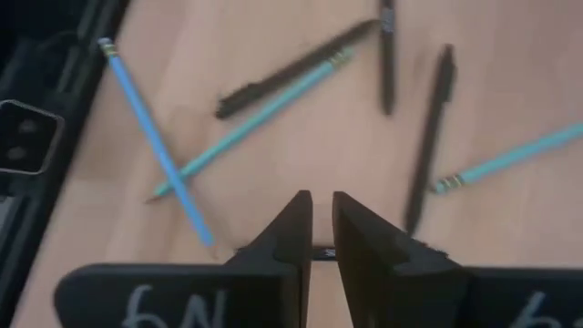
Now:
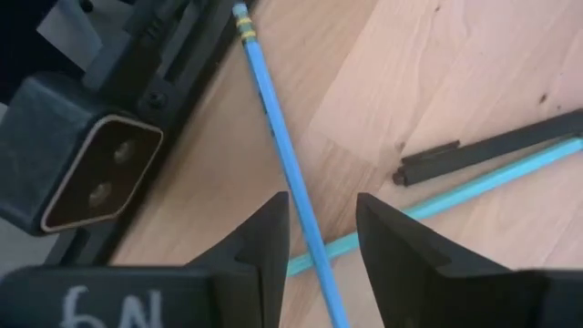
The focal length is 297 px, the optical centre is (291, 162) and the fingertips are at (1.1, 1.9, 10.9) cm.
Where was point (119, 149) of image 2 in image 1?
[26, 125]
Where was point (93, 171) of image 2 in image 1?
[6, 136]
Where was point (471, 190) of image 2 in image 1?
[266, 109]
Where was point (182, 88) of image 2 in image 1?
[75, 94]
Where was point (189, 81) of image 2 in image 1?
[79, 89]
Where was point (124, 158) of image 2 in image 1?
[30, 131]
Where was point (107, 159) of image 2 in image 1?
[15, 129]
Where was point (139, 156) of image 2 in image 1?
[45, 132]
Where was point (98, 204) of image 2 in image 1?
[16, 159]
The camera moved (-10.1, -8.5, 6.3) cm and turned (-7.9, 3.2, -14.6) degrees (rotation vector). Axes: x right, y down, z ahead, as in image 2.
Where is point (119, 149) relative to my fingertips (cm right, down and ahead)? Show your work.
Match in image 1: (26, 125)
Lens distortion: small
With the camera's turn undone = (26, 125) rotated by (7.9, -3.2, 14.6) degrees = (7, 4)
Shift in y = 4 - 149 = -145 px
Pixels from centre = 4 - 162 = -158 px
Depth = (focal length * move down - pixels from centre * move ahead) / shift = (297 * (-8.5) - (-158) * 6.3) / (-145) = (-2524.5 - (-995.4)) / (-145) = -1529.1 / (-145) = 10.5 cm
Right of the camera = (x - centre x) * depth / focal length = (119 - 291) * 10.5 / 297 = -6.1 cm
Down from the camera = (y - centre y) * depth / focal length = (149 - 162) * 10.5 / 297 = -0.5 cm
From the fingertips = (right, down, depth) - fingertips = (-6.1, -0.5, 10.5) - (1.1, 1.9, 10.9) = (-7.2, -2.4, -0.4) cm
Would closing now pinch that exact spot? no
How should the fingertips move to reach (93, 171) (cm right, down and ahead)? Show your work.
Match in image 1: (6, 136)
Lens distortion: small
With the camera's turn undone = (6, 136) rotated by (7.9, -3.2, 14.6) degrees = (-17, 10)
Shift in y = 10 - 171 = -161 px
Pixels from centre = 10 - 162 = -152 px
Depth = (focal length * move down - pixels from centre * move ahead) / shift = (297 * (-8.5) - (-152) * 6.3) / (-161) = (-2524.5 - (-957.6)) / (-161) = -1566.9 / (-161) = 9.7 cm
Right of the camera = (x - centre x) * depth / focal length = (93 - 291) * 9.7 / 297 = -6.5 cm
Down from the camera = (y - centre y) * depth / focal length = (171 - 162) * 9.7 / 297 = 0.3 cm
From the fingertips = (right, down, depth) - fingertips = (-6.5, 0.3, 9.7) - (1.1, 1.9, 10.9) = (-7.6, -1.6, -1.2) cm
Would closing now pinch that exact spot? no
